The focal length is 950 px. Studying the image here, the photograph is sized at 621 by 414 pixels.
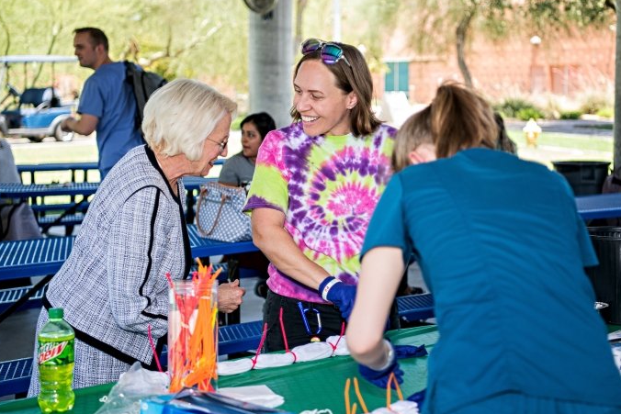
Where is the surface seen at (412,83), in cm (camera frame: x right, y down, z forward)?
(427, -517, 3961)

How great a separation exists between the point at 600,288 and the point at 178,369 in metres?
1.55

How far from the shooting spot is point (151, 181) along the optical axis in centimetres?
246

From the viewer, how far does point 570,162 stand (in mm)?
8898

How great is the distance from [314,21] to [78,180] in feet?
55.6

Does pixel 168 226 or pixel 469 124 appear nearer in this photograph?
pixel 469 124

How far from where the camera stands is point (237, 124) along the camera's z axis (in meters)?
31.0

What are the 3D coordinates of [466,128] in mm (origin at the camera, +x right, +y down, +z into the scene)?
(280, -142, 1695)

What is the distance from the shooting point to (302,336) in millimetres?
2849

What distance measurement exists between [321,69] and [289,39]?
889 centimetres

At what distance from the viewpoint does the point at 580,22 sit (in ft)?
82.6

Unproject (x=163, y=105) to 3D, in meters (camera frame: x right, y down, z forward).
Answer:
(-0.39, -0.27, 2.49)

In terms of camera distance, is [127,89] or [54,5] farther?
[54,5]

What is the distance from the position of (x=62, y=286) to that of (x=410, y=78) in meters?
37.8

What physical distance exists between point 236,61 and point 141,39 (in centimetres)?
365

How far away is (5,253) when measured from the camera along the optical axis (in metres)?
4.36

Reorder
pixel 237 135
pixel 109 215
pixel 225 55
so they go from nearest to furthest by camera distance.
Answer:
pixel 109 215 → pixel 237 135 → pixel 225 55

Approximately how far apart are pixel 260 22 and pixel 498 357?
1011 centimetres

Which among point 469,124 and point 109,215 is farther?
point 109,215

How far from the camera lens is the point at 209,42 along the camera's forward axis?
31.4m

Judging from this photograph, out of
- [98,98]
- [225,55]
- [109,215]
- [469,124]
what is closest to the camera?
[469,124]

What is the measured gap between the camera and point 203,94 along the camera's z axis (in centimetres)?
252

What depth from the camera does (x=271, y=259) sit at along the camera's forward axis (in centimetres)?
280
